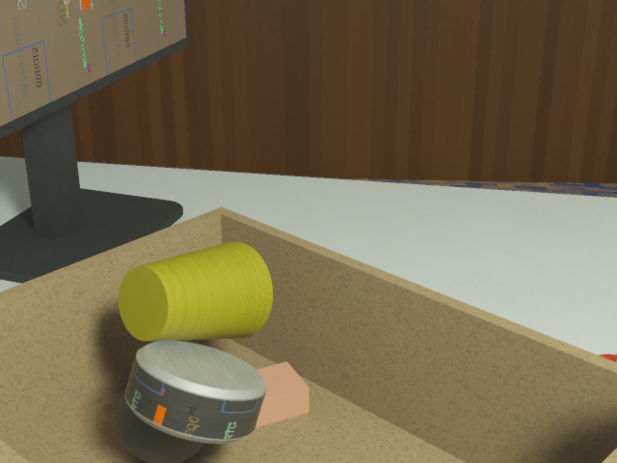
[request] i need the depth for the cup at (198, 295)
[reply] 0.595 m
[request] Judging from the image, how far is the surface at (457, 228) from the cup at (198, 295)?
[reply] 0.490 m
[request] What is the depth value of the can at (195, 392)?
[reply] 0.541 m
[request] Estimate depth: the surface at (457, 228).
[reply] 1.022 m
[request] What's the z-distance of the surface at (492, 437) from the camera?
[reply] 0.625 m
[request] what is distance of the surface at (479, 257) to the camera
[reply] 0.955 m
[request] What is the distance between the camera and the surface at (130, 315)?
[reply] 0.602 m
